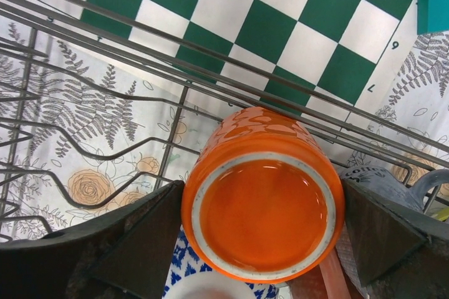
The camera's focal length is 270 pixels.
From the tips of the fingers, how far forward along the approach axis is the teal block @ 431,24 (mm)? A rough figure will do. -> 124 mm
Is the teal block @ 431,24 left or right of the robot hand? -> Right
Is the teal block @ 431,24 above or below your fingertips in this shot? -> Above
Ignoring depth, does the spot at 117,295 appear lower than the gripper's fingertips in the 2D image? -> Yes
